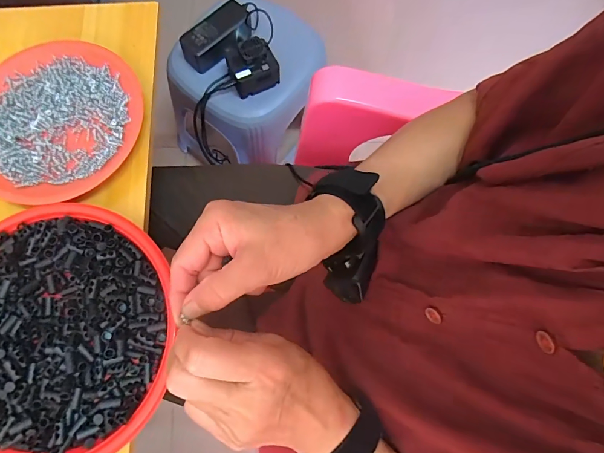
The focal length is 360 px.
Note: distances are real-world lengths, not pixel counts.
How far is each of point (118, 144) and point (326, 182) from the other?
0.243 m

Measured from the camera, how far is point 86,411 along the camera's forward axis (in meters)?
0.300

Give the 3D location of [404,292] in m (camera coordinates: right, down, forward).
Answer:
(0.083, 0.054, 0.307)

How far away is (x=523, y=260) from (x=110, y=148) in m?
0.378

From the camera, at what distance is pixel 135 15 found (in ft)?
1.408

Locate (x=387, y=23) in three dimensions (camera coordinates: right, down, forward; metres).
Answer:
(0.342, -0.835, 1.521)

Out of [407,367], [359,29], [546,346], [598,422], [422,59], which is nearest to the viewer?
[598,422]

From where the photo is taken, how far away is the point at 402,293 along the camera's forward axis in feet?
1.009

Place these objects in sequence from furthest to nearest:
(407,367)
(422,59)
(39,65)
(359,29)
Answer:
(422,59), (359,29), (39,65), (407,367)

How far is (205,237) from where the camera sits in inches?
9.16

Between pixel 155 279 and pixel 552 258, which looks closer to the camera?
pixel 552 258

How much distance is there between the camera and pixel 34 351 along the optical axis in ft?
0.999

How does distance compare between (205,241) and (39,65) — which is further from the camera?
(39,65)

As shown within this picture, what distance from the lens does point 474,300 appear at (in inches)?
9.93

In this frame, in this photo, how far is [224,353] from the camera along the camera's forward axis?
0.657ft

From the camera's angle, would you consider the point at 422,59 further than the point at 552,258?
Yes

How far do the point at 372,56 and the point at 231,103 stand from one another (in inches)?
47.26

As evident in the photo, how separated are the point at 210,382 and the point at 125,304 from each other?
6.54 inches

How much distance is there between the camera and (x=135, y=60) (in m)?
0.429

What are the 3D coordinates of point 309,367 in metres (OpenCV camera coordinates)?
(0.004, 0.094, 0.241)

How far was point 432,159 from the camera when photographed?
300mm

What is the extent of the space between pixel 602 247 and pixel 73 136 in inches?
18.11

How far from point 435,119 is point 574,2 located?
5.931ft
